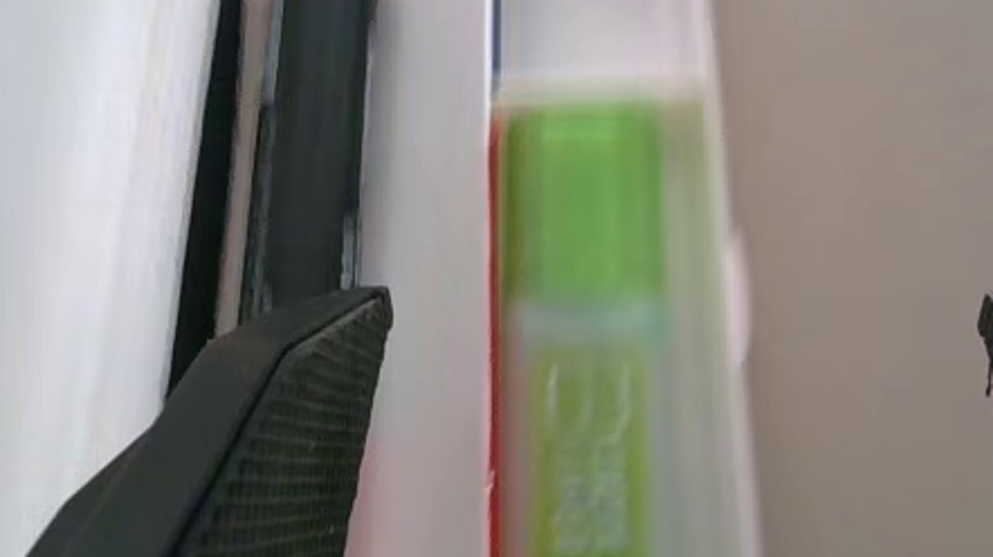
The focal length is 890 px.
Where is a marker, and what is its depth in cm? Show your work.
Location: (313, 122)
Edges: (260, 113), (365, 123)
Apparent size = sqrt((365 - 260)^2 + (123 - 113)^2) = 105 px
Real size ≈ 1.8 cm
Depth = focal length * real size / apparent size = 890 * 1.8 / 105 = 15.3 cm
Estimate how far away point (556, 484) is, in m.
0.134
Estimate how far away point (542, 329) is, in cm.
14.1
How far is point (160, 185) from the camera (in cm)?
15.6
